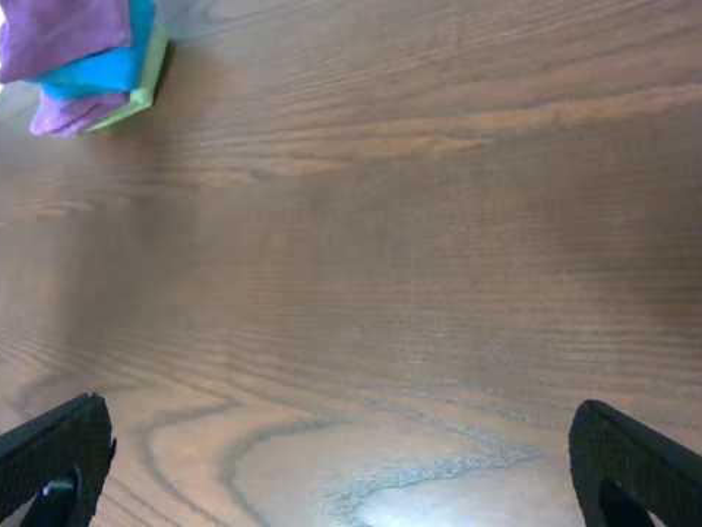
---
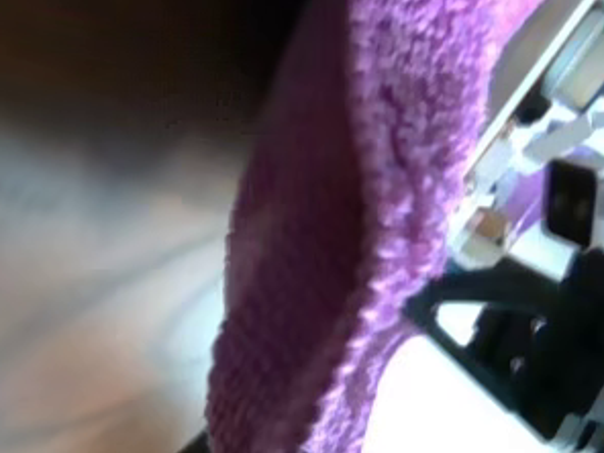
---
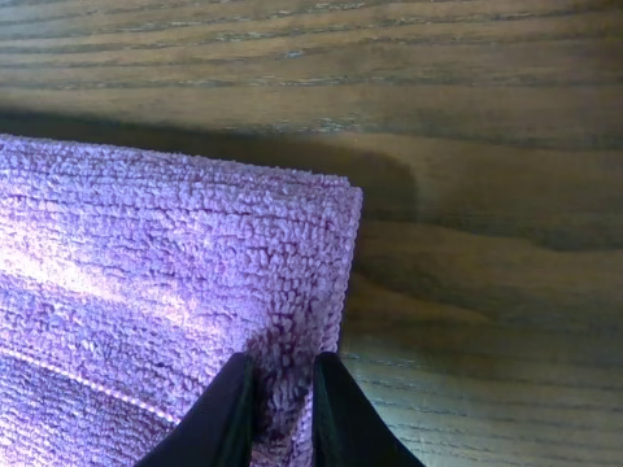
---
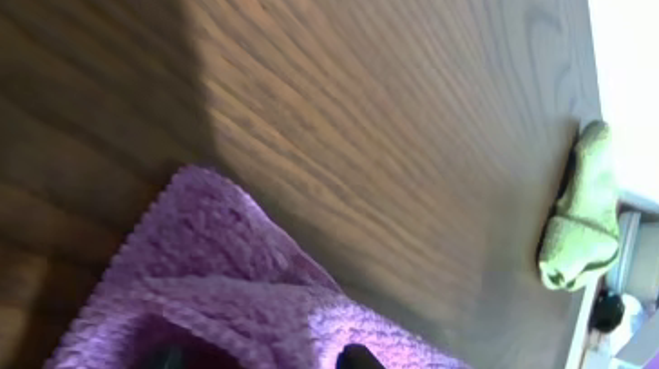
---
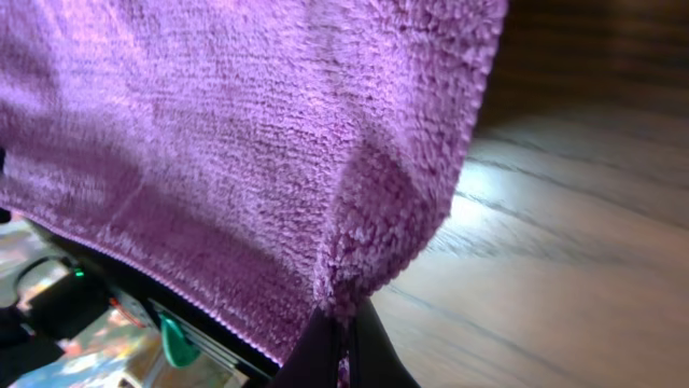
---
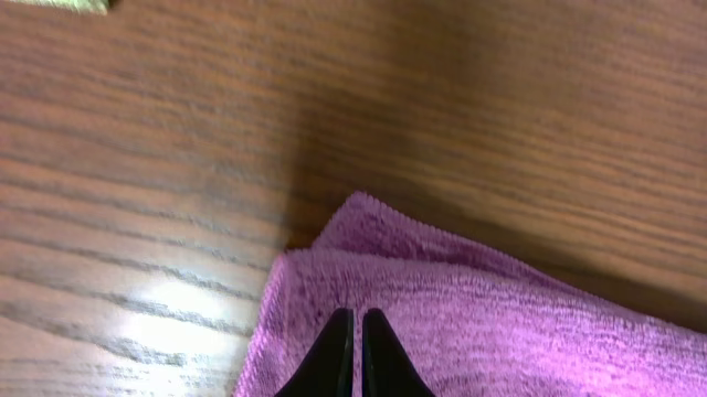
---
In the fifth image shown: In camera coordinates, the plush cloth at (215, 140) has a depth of 0.150 m.
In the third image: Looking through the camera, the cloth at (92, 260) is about 0.107 m away.
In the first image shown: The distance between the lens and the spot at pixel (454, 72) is 0.333 m.
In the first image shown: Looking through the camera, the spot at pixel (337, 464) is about 0.278 m away.
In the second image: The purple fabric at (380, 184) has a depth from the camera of 0.089 m.
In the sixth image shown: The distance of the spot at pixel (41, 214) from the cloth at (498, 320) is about 0.179 m.
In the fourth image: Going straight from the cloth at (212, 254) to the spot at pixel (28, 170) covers 0.051 m.
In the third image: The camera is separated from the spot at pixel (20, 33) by 0.157 m.
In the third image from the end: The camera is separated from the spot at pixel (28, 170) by 0.097 m.
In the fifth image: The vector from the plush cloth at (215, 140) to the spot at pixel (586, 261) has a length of 0.142 m.
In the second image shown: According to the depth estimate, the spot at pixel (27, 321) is 0.123 m from the camera.
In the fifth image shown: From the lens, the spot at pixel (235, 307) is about 0.151 m away.
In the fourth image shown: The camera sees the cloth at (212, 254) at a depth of 0.138 m.
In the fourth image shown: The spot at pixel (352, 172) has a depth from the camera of 0.210 m.
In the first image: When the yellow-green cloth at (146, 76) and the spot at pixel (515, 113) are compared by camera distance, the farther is the yellow-green cloth at (146, 76).
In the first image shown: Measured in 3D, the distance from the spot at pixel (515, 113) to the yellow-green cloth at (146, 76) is 0.432 m.
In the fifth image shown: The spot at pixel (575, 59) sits 0.078 m from the camera.
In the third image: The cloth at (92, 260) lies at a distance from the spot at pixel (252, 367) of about 0.052 m.
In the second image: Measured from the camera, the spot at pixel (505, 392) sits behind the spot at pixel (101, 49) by 0.232 m.
